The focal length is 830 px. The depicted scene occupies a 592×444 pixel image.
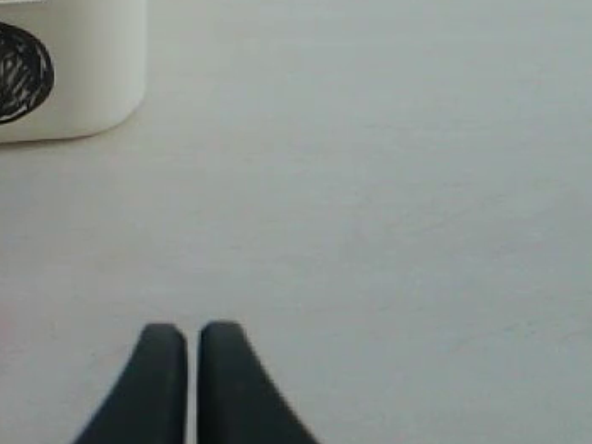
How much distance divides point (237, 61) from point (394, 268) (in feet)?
0.684

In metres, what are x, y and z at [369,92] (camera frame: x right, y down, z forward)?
(0.044, -0.078, 0.502)

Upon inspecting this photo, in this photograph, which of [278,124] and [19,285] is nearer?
[19,285]

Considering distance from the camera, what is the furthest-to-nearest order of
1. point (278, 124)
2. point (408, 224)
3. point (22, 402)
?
point (278, 124)
point (408, 224)
point (22, 402)

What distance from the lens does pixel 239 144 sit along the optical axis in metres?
0.451

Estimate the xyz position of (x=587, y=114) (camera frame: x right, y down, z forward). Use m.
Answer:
(0.164, -0.062, 0.492)

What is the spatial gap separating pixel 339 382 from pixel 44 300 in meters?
0.127

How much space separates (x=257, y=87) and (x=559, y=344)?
0.776 ft

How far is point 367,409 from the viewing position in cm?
31.7

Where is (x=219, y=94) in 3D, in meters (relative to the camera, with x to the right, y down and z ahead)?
(-0.046, -0.076, 0.493)

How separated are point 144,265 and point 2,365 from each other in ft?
0.253

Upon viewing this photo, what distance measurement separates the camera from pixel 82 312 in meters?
0.345

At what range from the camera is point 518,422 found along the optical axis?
317 millimetres

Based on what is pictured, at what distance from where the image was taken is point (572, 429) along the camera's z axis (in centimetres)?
31.7

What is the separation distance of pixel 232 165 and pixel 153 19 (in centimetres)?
19.0

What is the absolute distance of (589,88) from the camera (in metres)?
0.516

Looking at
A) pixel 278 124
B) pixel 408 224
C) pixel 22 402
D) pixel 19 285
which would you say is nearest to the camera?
pixel 22 402

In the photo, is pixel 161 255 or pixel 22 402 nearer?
pixel 22 402

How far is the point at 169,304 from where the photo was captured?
1.154ft

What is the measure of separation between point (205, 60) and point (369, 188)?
16.4 cm

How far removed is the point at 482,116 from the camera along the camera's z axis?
48.6 cm

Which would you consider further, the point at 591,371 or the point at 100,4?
the point at 100,4

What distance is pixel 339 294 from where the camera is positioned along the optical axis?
363 mm
